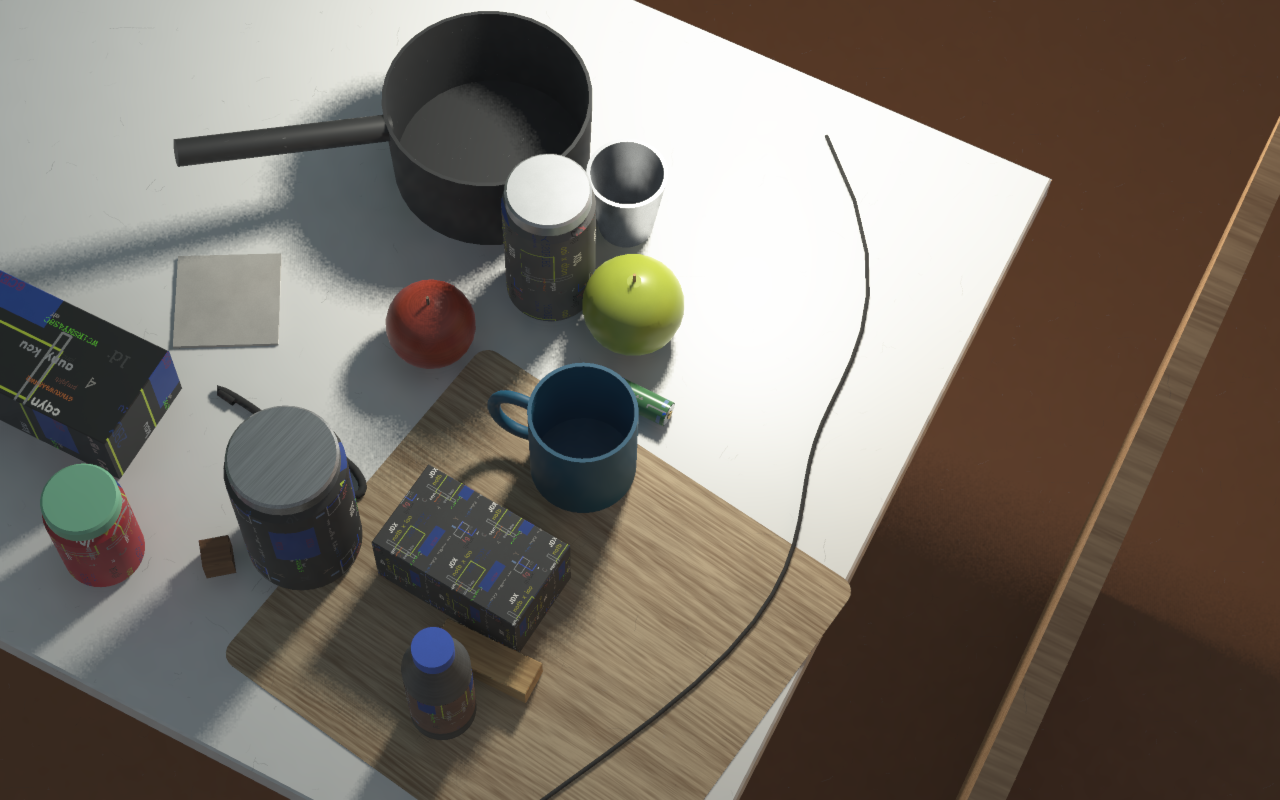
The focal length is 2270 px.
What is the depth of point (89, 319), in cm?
175.9
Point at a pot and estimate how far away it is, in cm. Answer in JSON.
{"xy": [452, 119], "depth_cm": 192.1}
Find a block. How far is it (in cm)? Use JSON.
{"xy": [497, 662], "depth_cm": 168.4}
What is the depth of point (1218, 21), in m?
2.879
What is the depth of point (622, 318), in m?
1.767
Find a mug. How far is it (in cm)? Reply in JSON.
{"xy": [580, 429], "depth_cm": 179.0}
